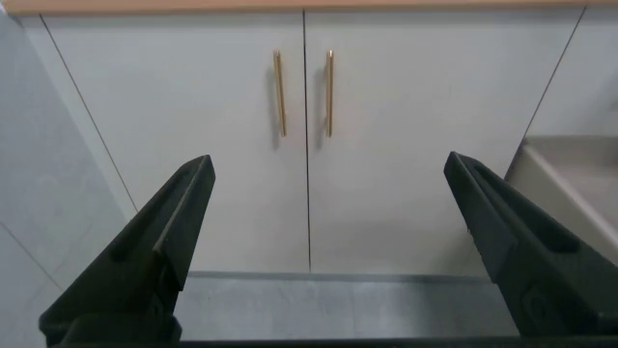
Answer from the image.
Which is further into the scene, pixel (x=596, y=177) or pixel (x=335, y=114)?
pixel (x=596, y=177)

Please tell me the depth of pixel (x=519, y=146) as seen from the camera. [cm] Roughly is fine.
60

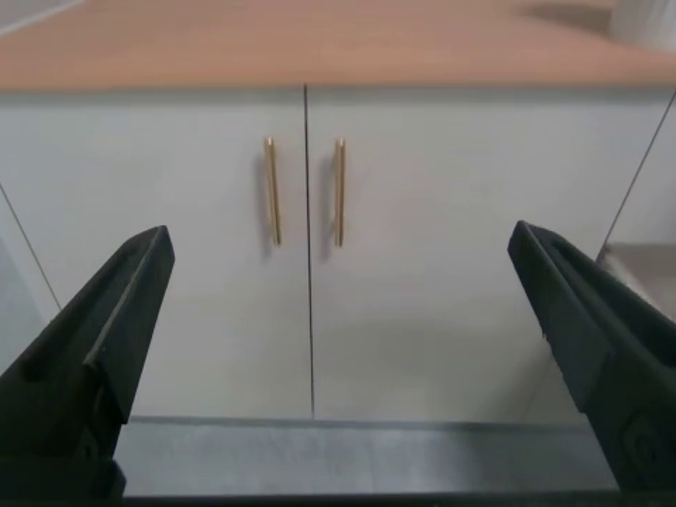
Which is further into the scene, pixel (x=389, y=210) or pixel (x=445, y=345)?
pixel (x=445, y=345)

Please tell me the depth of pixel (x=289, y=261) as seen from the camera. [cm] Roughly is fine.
64

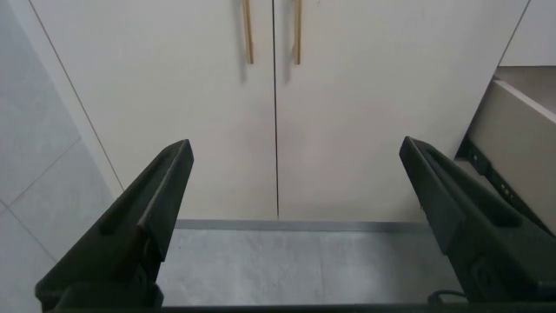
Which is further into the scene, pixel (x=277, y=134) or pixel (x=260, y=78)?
pixel (x=277, y=134)

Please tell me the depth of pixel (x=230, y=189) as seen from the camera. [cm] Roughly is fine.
72

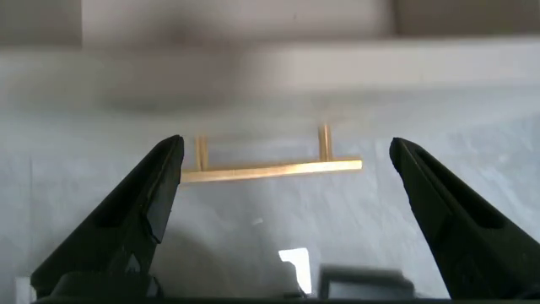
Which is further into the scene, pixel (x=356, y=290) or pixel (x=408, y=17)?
pixel (x=356, y=290)

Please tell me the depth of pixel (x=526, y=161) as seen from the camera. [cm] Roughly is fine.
71

